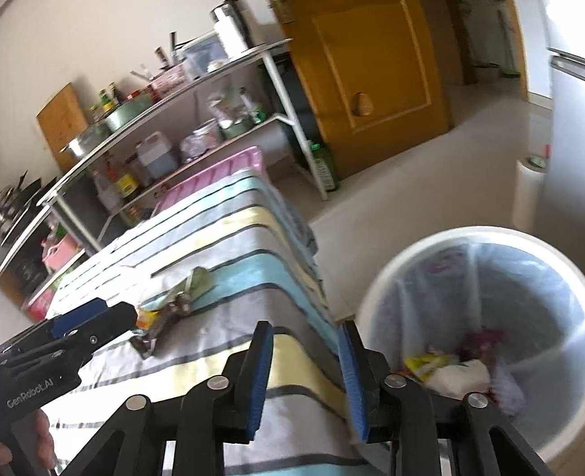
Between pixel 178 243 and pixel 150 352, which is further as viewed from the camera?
pixel 178 243

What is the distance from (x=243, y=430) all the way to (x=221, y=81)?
1.264m

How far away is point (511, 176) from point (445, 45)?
1.784 meters

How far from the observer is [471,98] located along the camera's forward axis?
1704 millimetres

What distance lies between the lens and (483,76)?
1.959 metres

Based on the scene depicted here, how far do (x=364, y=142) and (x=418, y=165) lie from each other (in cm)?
28.4

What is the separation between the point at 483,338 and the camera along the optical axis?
29.5 cm

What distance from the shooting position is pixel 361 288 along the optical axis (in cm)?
83.6

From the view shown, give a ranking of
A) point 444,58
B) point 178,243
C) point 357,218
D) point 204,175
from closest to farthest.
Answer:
point 178,243 → point 357,218 → point 204,175 → point 444,58

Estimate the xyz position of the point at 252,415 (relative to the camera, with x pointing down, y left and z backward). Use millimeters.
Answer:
(50, 12, -66)

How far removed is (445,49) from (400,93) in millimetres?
1485

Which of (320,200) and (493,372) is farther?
(320,200)

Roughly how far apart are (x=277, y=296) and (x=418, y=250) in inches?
5.80

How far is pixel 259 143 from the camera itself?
138.3 centimetres

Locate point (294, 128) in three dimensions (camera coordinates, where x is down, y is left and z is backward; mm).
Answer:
(-439, -7, -1046)

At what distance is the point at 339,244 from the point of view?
1.015m

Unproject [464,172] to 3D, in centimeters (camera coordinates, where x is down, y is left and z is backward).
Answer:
(-31.7, -77.8, -106.1)

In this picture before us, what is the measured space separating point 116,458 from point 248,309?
192mm

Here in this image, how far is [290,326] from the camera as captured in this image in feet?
0.715

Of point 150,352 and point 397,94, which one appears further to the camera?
point 397,94

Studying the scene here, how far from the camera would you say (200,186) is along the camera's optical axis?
109.7cm

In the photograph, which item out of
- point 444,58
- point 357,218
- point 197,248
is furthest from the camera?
point 444,58

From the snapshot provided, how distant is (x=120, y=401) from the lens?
0.660ft
